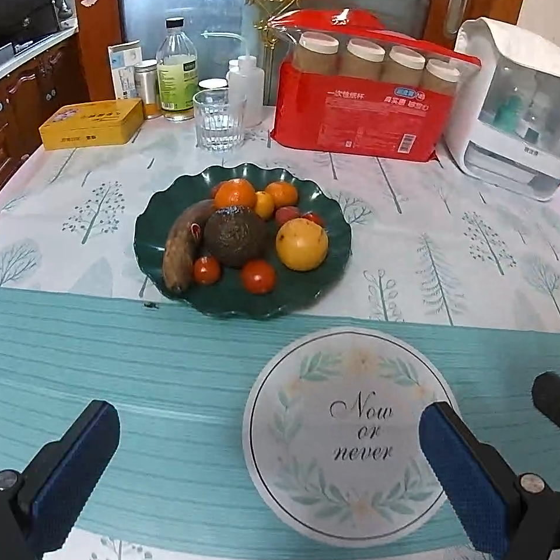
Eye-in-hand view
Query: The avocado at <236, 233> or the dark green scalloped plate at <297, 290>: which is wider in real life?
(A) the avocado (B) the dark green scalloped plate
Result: (B)
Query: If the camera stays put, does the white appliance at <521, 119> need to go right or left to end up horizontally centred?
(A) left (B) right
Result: (A)
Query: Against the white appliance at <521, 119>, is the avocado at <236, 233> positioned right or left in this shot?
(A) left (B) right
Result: (A)
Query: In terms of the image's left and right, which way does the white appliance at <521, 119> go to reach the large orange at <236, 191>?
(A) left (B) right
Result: (A)
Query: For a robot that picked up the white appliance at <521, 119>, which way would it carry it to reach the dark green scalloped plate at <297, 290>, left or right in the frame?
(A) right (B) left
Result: (B)
